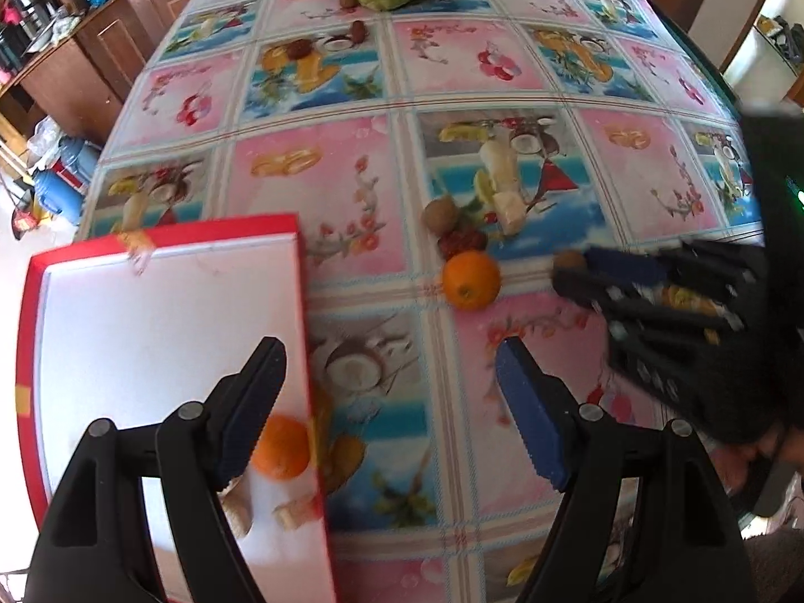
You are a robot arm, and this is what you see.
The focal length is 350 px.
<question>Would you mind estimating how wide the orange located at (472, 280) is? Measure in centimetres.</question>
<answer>3 cm</answer>
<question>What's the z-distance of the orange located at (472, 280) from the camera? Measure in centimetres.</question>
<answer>17 cm</answer>
